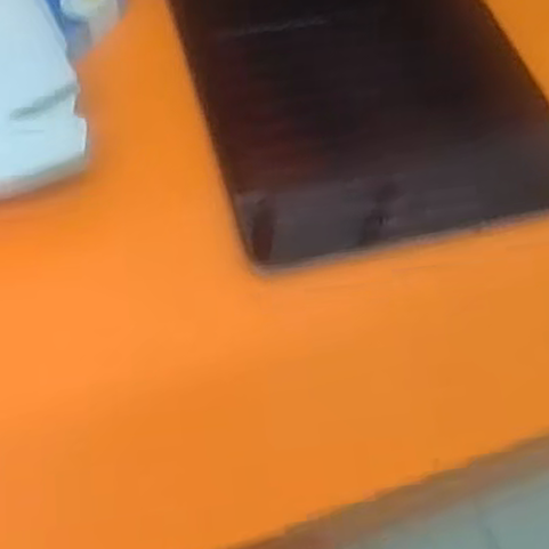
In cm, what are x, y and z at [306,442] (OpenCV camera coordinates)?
(1.3, 6.7, 35.2)

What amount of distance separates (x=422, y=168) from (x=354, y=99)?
2.03 inches

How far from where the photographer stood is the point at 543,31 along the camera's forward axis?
44.6 centimetres

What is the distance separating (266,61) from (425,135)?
0.09 m

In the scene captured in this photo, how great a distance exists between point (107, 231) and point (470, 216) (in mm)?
158

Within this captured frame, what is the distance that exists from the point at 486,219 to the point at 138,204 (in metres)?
0.15

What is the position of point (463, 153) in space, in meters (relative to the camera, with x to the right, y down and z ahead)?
(0.085, -0.055, 0.372)

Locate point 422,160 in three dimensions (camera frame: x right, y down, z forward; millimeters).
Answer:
(67, -52, 372)

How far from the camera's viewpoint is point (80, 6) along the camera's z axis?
0.40m

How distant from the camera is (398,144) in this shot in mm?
377

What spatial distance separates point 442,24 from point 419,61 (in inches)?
1.15

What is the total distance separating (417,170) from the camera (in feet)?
1.21

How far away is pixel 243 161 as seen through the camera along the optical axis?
0.37 metres

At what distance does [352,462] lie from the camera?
13.72 inches

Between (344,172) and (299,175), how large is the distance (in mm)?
20

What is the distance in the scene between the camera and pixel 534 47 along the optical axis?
0.45m

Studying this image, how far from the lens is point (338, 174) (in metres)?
0.37

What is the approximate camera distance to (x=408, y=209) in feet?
1.19
